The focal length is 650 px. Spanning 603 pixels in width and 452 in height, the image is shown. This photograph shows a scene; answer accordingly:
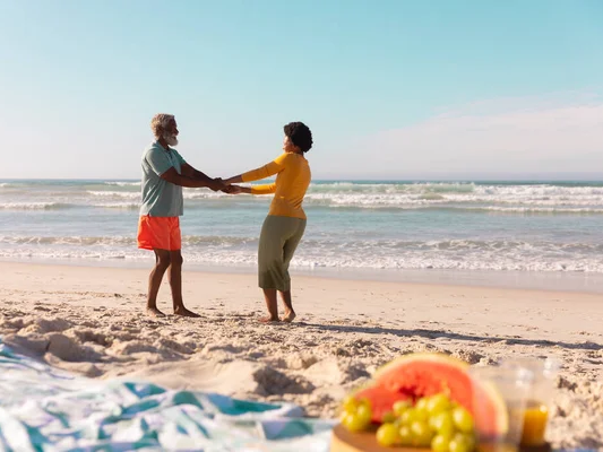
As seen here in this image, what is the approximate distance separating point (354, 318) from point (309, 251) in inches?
225

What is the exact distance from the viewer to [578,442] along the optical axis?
2856 millimetres

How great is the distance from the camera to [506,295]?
28.5ft

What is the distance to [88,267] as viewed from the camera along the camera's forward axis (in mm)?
10758

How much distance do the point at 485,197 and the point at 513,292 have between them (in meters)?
23.0

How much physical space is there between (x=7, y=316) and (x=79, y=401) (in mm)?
2246

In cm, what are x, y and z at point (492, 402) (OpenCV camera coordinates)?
(61, 56, 209)

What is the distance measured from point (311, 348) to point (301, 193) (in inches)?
66.7

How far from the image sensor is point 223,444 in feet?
8.97

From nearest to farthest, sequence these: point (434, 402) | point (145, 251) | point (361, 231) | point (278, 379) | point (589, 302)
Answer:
1. point (434, 402)
2. point (278, 379)
3. point (589, 302)
4. point (145, 251)
5. point (361, 231)

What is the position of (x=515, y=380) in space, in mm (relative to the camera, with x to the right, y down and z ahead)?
(702, 507, 2158)

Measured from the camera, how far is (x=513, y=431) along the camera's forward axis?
212cm

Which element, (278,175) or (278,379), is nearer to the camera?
(278,379)

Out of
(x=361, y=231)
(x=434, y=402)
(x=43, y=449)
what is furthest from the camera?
(x=361, y=231)

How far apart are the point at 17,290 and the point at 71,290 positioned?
2.14 feet

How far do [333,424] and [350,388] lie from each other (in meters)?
0.62

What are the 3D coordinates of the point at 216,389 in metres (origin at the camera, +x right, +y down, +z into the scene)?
(-0.46, 0.89, 3.55)

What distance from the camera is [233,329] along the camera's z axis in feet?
18.6

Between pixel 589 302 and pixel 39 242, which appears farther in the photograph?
pixel 39 242

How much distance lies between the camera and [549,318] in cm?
742

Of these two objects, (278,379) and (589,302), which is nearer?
(278,379)

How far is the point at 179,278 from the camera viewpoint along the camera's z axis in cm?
633

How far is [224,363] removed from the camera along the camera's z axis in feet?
13.2
